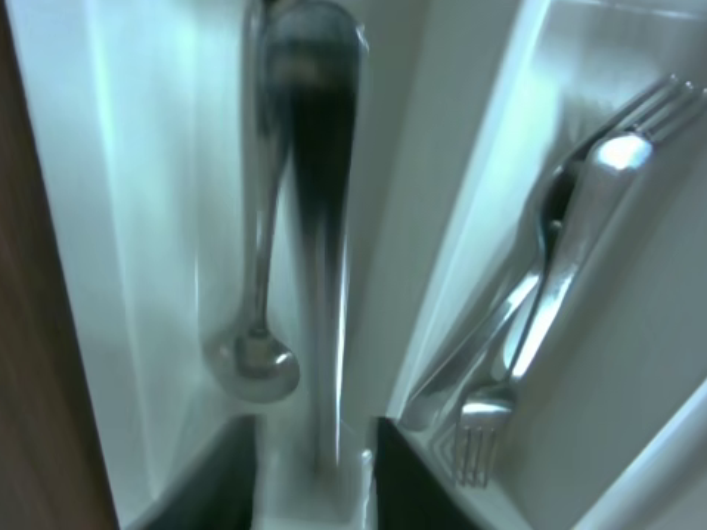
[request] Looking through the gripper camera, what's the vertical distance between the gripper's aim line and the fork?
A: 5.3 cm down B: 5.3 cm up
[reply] B
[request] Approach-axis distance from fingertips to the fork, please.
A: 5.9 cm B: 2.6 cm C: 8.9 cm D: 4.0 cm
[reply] C
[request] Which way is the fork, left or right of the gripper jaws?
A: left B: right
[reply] B
